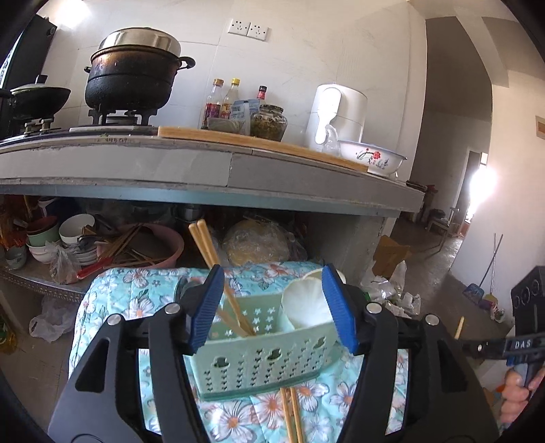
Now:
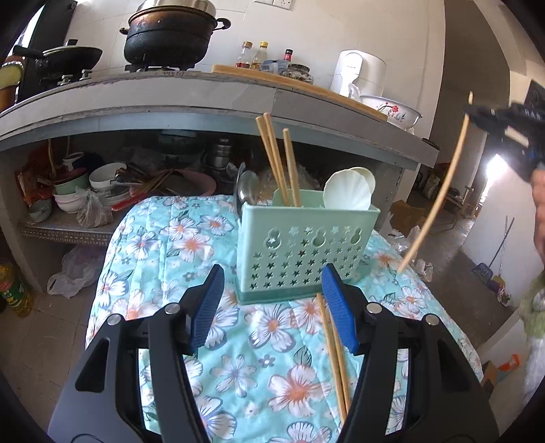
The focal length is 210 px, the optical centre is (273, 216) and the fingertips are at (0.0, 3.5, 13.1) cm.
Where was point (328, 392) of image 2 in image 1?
out of view
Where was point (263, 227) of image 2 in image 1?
[207, 356]
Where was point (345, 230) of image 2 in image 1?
[304, 342]
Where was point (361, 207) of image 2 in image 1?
[326, 313]
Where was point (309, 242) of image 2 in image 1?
[263, 359]
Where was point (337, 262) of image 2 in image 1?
[299, 364]
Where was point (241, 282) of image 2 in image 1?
[198, 386]
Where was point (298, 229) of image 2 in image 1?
[247, 352]
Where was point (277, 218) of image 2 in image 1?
[222, 349]
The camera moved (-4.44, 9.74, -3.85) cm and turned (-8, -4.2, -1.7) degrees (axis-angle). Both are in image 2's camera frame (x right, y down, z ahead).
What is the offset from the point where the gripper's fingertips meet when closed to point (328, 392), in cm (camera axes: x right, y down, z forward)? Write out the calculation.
In image 1: out of view, so can't triangulate
Depth ≈ 16.7 cm
Right of the camera ≈ 6.1 cm
Down from the camera ≈ 19.8 cm
From the fingertips = (right, down, depth) - fingertips = (6.1, 19.8, 16.7) - (0.0, 3.5, 13.1) = (6.1, 16.3, 3.6) cm
Is that point where the fingertips would close? no
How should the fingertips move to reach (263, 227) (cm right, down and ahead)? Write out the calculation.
In image 1: (207, 356)
Lens distortion: too large to triangulate
Depth ≈ 22.2 cm
Right of the camera = (x - centre x) * depth / focal length = (263 - 273) * 22.2 / 210 = -1.1 cm
Down from the camera = (y - centre y) * depth / focal length = (227 - 216) * 22.2 / 210 = 1.2 cm
From the fingertips = (right, down, depth) - fingertips = (-1.1, 1.2, 22.2) - (0.0, 3.5, 13.1) = (-1.1, -2.3, 9.1) cm
Is that point where the fingertips would close? no
